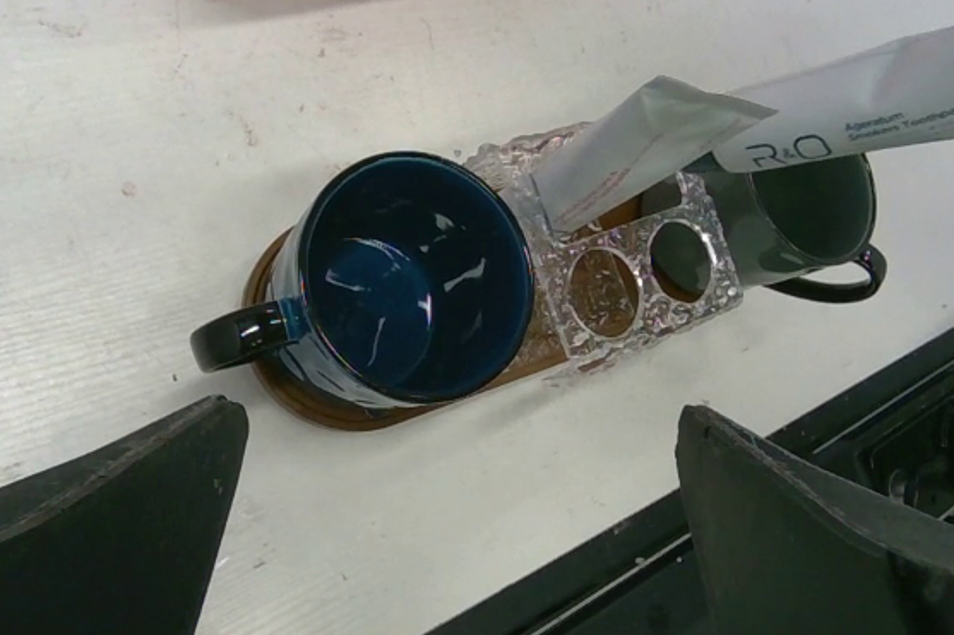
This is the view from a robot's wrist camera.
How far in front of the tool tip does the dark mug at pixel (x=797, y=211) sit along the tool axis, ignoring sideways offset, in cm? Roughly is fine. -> That'd be 20 centimeters.
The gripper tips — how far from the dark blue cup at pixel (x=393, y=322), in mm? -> Estimated at 192 millimeters.
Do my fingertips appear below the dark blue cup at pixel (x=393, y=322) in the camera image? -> Yes.
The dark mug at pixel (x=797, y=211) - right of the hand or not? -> yes
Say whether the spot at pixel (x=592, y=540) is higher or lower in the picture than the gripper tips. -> The spot at pixel (x=592, y=540) is lower in the picture.
